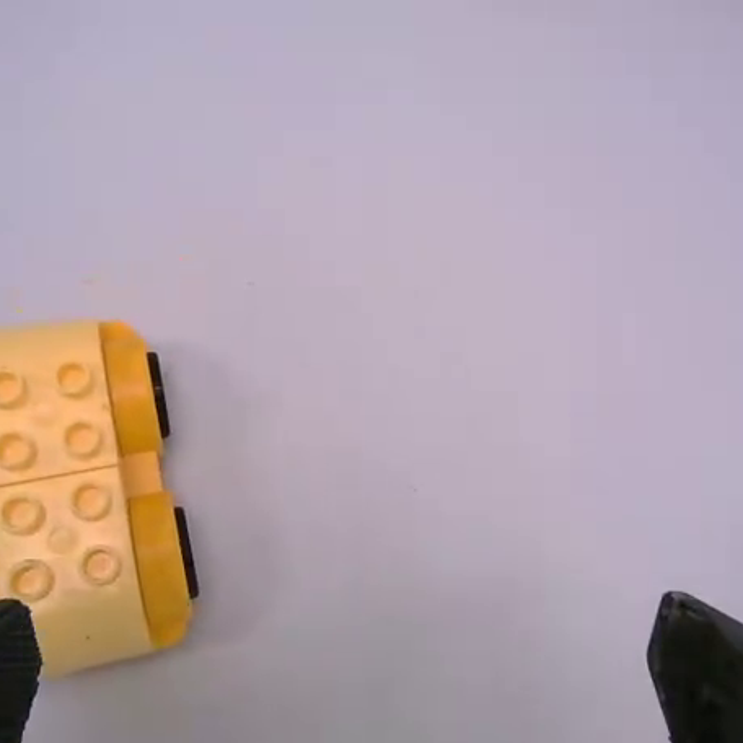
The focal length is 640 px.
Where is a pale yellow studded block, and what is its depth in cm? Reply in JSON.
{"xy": [62, 541], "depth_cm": 15.3}
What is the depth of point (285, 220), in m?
0.237
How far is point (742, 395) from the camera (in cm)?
26.3
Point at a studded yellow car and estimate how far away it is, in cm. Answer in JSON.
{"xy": [48, 414], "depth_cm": 16.1}
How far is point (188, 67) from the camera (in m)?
0.246
